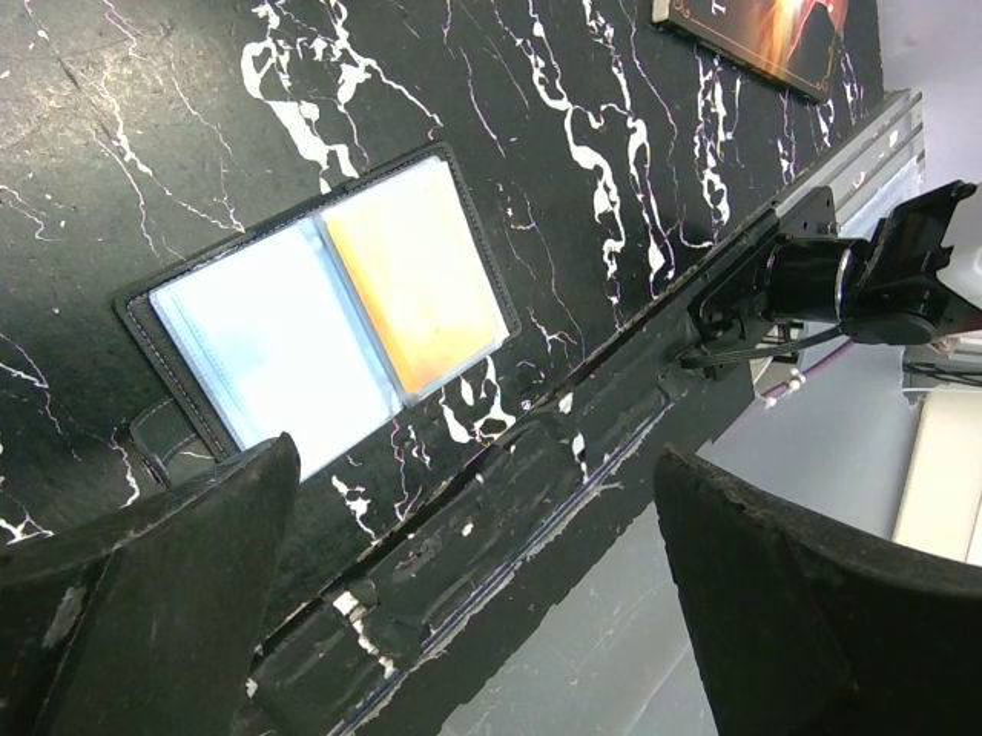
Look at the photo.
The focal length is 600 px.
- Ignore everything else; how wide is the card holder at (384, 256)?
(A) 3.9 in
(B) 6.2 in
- (A) 3.9 in
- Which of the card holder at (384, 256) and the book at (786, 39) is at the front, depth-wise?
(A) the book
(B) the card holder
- (B) the card holder
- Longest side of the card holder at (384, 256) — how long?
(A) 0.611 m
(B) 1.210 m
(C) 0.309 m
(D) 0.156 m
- (D) 0.156 m
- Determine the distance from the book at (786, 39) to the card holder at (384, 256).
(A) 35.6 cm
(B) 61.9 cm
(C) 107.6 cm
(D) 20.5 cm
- (A) 35.6 cm
